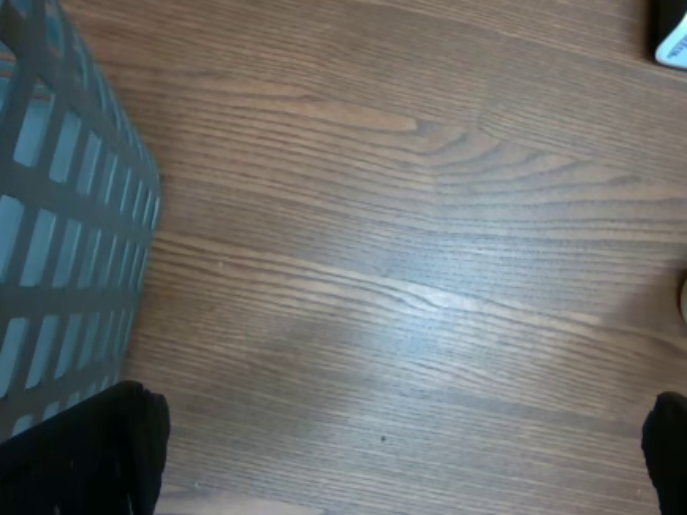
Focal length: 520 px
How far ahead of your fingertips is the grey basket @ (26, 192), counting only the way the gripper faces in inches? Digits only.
2.9
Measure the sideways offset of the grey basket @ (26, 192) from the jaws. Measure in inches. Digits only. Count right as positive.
-4.4
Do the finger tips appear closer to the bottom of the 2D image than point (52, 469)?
no
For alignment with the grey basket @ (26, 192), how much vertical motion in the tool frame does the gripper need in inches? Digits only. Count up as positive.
0.6
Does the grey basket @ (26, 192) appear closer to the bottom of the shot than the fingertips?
no
